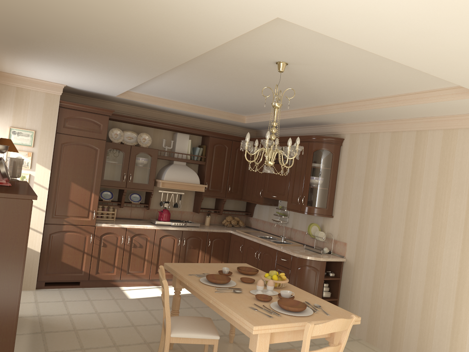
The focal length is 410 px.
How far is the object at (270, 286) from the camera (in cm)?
318.8
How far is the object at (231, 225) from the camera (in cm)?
670.4
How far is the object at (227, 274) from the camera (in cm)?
359.2
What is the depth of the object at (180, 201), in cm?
639.4
